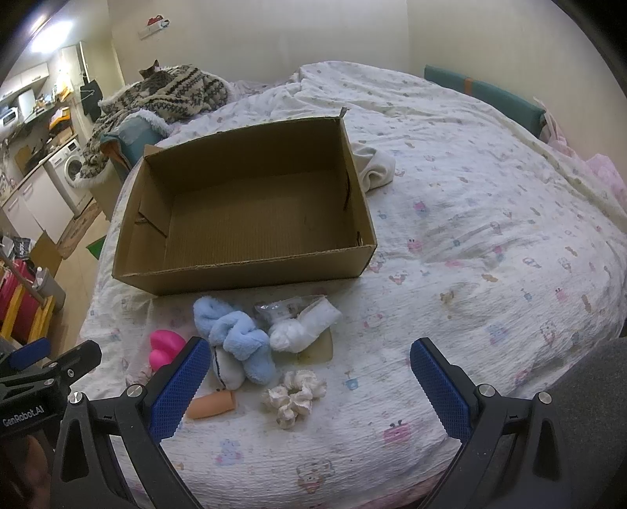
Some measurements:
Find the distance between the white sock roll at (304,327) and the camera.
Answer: 0.20 meters
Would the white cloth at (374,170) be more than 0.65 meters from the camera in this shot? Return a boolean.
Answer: false
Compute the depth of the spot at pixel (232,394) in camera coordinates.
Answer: 0.20 meters
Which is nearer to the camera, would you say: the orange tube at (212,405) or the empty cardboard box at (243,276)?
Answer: the orange tube
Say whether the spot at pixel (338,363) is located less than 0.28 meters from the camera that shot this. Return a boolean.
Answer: true
